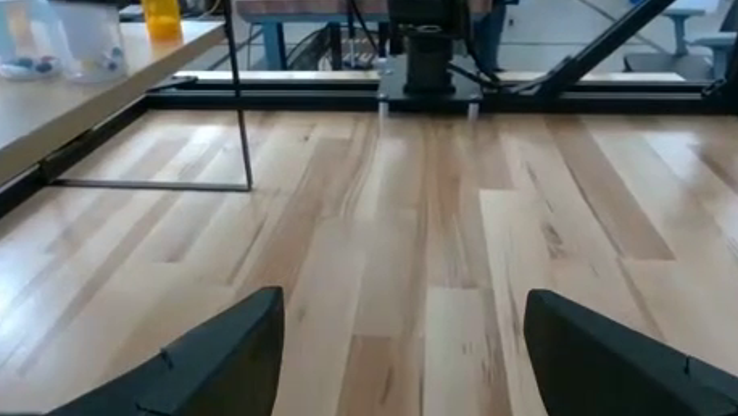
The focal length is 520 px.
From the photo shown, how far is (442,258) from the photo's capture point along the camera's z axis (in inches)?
14.78

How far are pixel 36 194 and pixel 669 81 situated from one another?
0.727 m

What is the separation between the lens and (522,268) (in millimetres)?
363

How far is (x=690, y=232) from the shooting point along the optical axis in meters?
0.396

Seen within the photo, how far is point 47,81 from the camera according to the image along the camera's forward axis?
27.6 centimetres

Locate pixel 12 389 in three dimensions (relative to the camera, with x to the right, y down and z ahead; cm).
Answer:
(-19.4, 9.8, 27.7)

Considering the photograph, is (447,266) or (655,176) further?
(655,176)

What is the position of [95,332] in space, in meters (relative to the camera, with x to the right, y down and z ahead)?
(-0.167, 0.077, 0.316)

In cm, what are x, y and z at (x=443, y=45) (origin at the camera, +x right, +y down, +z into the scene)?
(8.8, -18.9, 61.6)

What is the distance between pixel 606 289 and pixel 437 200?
0.160 metres

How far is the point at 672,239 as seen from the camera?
1.273 feet

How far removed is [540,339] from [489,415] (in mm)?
178

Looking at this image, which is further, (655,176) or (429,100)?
(429,100)

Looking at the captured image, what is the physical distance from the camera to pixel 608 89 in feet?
2.098

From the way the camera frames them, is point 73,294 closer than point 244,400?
No

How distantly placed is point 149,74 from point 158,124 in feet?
1.182

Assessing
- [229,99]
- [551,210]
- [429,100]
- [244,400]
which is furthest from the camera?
[229,99]

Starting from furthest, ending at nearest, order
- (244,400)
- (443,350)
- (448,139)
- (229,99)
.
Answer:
(229,99) → (448,139) → (443,350) → (244,400)

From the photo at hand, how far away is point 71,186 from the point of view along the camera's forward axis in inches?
19.59

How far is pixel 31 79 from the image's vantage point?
0.919ft

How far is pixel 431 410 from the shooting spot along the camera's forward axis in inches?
10.23

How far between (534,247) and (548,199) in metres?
0.081
